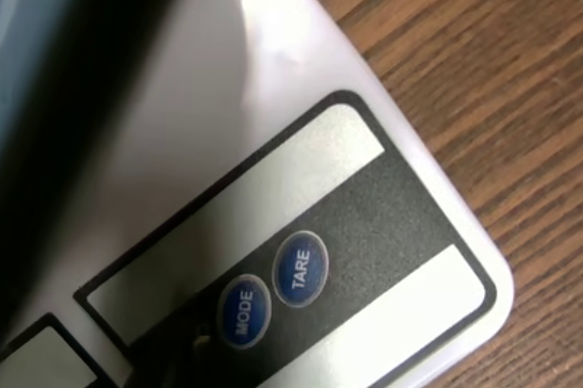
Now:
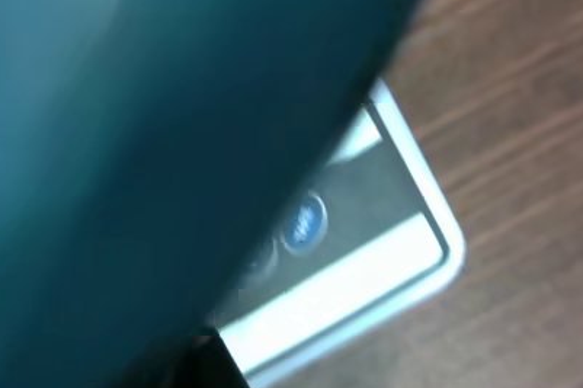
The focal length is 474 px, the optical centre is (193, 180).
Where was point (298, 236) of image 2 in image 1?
[295, 284]
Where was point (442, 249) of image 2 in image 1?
[486, 287]
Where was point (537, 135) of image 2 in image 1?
[582, 134]
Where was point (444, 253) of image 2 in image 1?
[489, 293]
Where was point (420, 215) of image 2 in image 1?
[452, 247]
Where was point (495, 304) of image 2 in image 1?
[566, 353]
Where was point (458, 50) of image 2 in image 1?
[467, 42]
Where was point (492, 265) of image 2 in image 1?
[553, 302]
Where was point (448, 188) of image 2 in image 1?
[481, 209]
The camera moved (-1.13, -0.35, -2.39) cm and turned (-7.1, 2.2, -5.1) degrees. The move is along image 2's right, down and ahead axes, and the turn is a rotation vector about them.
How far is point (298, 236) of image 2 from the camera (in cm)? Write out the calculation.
In image 1: (295, 284)
Lens distortion: small
Without the rotation = (295, 284) rotated by (7.1, -2.2, 5.1) degrees = (267, 231)
Shift in x = 267 - 298 = -31 px
Pixels from centre = 267 - 193 = 74 px
Depth = (focal length * move right - pixels from centre * move ahead) / shift = (474 * (-1.13) - 74 * (-2.39)) / (-31) = (-535.62 - (-176.86)) / (-31) = -358.76 / (-31) = 11.6 cm
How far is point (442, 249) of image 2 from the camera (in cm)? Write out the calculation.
In image 1: (486, 287)
Lens distortion: small
Without the rotation = (486, 287) rotated by (7.1, -2.2, 5.1) degrees = (448, 249)
Shift in x = 448 - 442 = 6 px, too small to triangulate
Depth by eye ~ 12.4 cm
